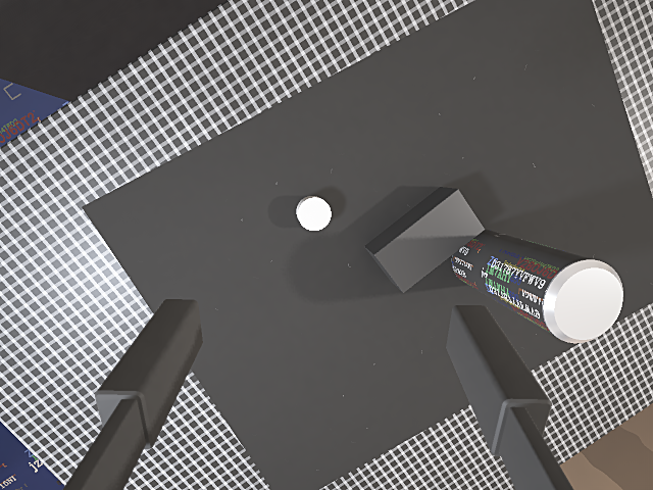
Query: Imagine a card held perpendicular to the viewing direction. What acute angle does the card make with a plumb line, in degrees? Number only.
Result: 77
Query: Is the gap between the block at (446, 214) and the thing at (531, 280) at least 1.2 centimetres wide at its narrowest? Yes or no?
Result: No
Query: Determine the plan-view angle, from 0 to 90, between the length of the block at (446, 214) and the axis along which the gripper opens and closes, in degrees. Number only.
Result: 39
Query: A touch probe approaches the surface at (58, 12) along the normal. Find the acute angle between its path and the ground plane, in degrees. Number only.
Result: 0
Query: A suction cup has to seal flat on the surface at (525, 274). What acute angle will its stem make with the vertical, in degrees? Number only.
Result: 90
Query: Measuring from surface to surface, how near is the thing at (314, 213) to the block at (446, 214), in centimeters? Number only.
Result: 4.2
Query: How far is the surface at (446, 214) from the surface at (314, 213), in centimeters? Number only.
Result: 10.5
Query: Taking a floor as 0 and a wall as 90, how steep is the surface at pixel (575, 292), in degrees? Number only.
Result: 0
